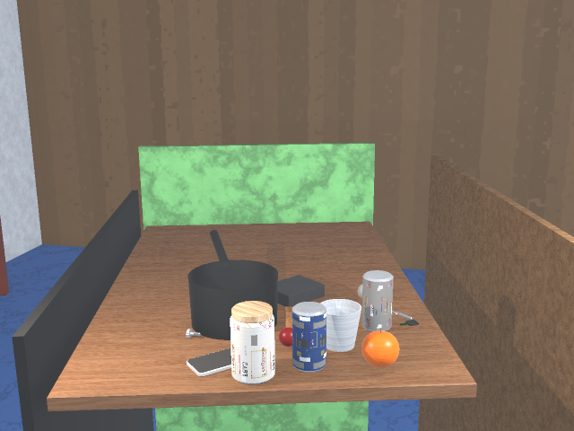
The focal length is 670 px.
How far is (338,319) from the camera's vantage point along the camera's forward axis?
1.33 m

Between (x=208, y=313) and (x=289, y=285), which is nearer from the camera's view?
(x=208, y=313)

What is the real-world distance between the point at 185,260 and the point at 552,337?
1.02 metres

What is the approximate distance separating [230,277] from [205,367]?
0.34m

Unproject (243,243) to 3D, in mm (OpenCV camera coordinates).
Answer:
(-137, 89, 2101)

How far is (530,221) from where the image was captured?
4.890 feet

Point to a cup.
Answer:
(342, 324)

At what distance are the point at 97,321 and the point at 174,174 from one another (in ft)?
2.77

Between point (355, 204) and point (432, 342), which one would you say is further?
point (355, 204)

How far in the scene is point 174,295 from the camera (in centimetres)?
167.1

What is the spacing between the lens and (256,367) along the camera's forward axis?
3.998 ft

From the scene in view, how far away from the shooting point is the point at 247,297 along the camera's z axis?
4.590 feet

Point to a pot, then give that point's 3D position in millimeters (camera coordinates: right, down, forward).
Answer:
(221, 302), at (-138, 182, 1396)

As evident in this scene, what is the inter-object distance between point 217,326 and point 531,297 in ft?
2.31

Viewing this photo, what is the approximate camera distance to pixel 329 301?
140.6 cm

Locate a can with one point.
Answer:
(377, 300)

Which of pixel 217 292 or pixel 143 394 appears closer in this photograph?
pixel 143 394

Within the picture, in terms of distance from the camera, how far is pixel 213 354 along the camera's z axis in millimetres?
1337

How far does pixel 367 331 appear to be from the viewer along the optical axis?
1455 millimetres

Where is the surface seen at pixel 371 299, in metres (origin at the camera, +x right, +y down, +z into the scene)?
(0.183, 0.181, 1.433)
